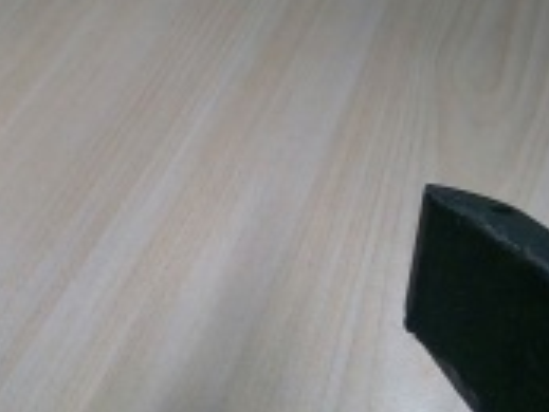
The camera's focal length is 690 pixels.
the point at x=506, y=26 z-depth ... 24.1 cm
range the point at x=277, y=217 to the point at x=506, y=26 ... 11.5 cm
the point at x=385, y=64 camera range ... 21.8 cm
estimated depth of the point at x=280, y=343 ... 15.7 cm
